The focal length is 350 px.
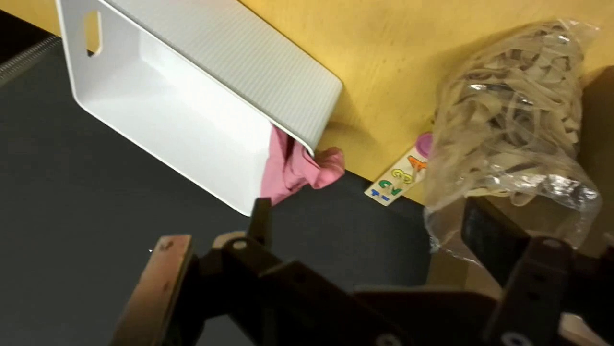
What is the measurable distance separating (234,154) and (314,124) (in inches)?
11.22

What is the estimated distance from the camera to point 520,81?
1.103ft

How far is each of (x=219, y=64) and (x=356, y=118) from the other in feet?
0.82

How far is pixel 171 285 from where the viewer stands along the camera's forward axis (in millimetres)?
92

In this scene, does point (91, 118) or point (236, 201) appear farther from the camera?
point (91, 118)

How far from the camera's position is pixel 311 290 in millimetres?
86

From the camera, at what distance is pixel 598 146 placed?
33.9cm

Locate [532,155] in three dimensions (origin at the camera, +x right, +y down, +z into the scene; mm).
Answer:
(178, -14, 277)

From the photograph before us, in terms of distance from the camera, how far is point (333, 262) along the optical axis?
2.102 ft

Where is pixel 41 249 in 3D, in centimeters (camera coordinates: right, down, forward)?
(-44.6, 12.9, 59.3)

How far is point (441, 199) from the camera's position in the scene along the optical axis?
0.955ft

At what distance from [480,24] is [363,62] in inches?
6.23

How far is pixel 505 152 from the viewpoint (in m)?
0.28

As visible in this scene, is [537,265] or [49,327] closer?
[537,265]

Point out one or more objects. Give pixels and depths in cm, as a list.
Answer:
- white bin [192, 115]: 71.5 cm
- plastic bag [518, 115]: 32.2 cm

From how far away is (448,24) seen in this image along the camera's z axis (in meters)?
0.43

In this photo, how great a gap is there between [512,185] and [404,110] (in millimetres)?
292

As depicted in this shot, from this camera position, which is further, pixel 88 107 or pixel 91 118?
pixel 91 118
